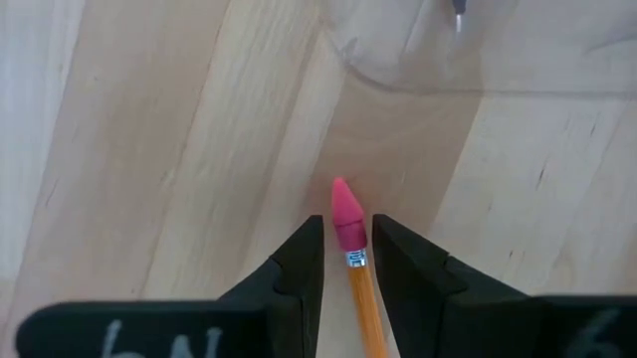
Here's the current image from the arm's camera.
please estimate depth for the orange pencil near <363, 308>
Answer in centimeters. Around 11 centimeters
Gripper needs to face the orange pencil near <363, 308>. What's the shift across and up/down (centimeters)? Right: 1 centimeter / down: 3 centimeters
